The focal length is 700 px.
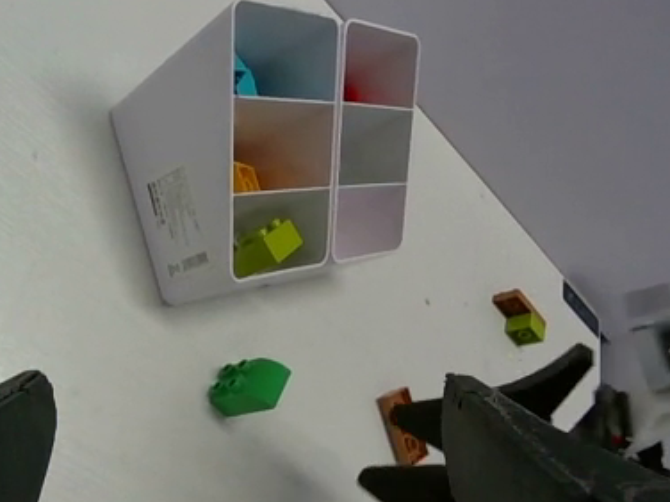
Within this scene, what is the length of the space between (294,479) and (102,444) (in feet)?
0.525

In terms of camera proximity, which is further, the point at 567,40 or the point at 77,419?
the point at 567,40

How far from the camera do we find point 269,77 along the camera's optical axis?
491 millimetres

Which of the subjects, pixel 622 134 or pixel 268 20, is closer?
pixel 268 20

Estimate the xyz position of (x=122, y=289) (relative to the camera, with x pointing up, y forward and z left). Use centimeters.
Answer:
(-2.4, 43.5, 13.6)

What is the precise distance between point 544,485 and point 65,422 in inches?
13.58

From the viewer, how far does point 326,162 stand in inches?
18.61

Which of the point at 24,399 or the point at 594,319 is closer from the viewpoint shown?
the point at 24,399

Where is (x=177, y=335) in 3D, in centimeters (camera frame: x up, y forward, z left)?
(-5.6, 45.8, 10.5)

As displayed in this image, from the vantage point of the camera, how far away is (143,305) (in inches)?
17.44

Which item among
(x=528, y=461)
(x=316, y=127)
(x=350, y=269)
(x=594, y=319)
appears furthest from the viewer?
(x=594, y=319)

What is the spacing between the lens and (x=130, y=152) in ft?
1.499

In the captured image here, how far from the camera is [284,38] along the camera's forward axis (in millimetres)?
452

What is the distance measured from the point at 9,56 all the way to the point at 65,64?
1.49 inches

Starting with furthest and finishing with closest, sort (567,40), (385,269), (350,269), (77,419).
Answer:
(567,40)
(385,269)
(350,269)
(77,419)

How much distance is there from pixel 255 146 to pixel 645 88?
1.423 ft

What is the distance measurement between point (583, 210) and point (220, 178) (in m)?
0.596

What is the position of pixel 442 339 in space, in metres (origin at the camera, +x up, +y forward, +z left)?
(-0.088, 0.702, -0.106)

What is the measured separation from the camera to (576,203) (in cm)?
86.7

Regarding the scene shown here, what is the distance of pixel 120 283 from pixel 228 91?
14.0 centimetres

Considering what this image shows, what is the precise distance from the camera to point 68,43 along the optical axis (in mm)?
458

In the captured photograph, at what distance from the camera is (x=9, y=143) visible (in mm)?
405

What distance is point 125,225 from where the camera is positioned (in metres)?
0.451
